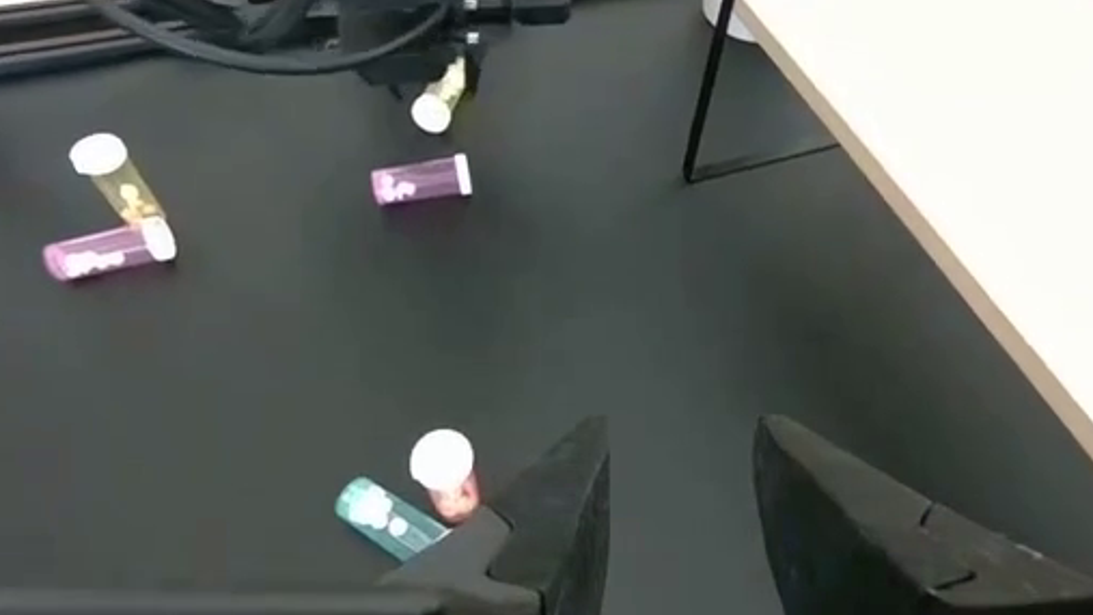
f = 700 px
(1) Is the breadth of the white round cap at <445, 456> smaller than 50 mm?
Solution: yes
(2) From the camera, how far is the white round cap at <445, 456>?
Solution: about 312 mm
